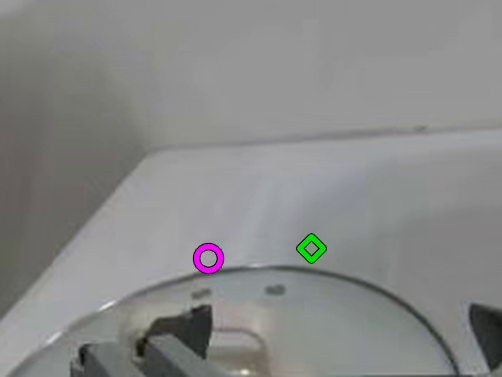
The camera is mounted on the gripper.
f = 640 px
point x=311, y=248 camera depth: 0.519 meters
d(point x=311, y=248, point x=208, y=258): 0.085 meters
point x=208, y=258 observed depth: 0.533 meters
